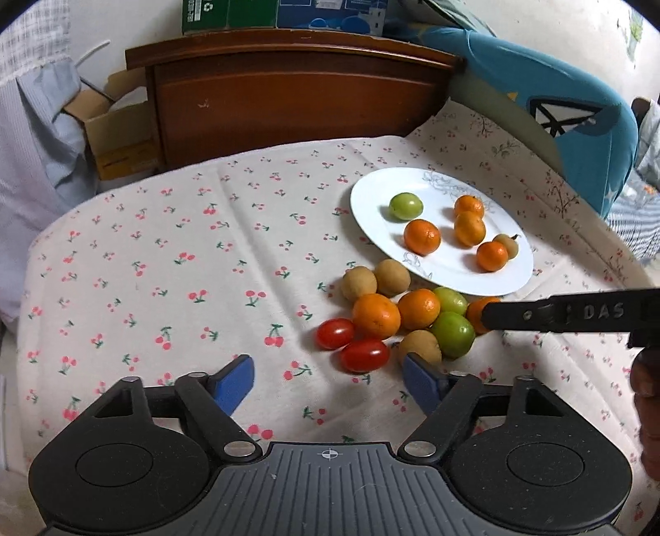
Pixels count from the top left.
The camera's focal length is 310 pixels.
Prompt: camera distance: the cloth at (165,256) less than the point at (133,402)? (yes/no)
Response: no

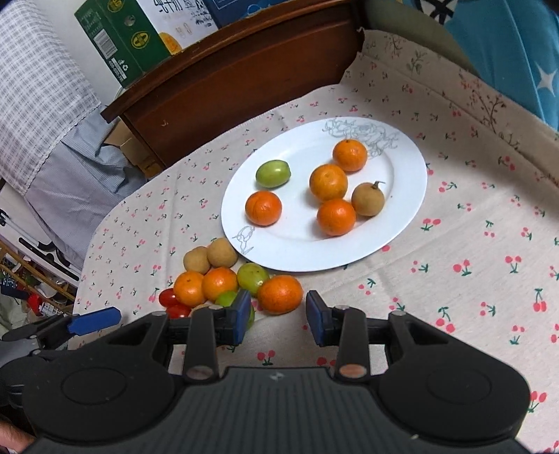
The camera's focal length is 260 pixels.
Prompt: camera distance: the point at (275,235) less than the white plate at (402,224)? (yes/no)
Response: no

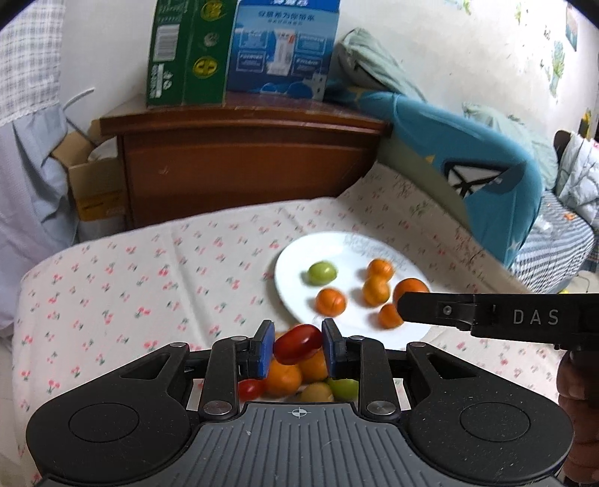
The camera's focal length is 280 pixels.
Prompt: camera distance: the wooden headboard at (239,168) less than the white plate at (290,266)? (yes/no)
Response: no

